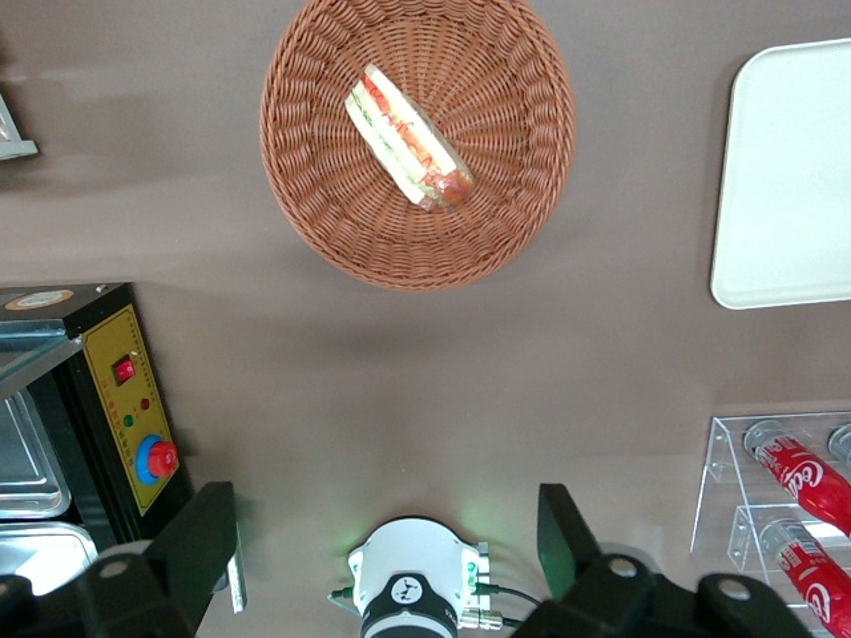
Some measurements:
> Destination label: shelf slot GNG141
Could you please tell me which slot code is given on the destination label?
Slot GNG141
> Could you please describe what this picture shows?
A robot's camera looks down on a grey-brown surface with a wrapped sandwich in a round woven basket, a white tray, red-labelled bottles in a clear rack, a black and yellow appliance, and part of a white robot device between dark gripper parts.
> distance from camera to the basket at (512, 146) (cm)?
About 51.8 centimeters.
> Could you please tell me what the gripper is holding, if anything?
Nothing, it appears empty
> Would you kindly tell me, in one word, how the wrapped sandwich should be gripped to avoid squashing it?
Gently
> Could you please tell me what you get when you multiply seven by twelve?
Seven multiplied by twelve is eighty-four.
> The gripper must shift which way to line up with the basket at (512, 146), left or right?
Right.
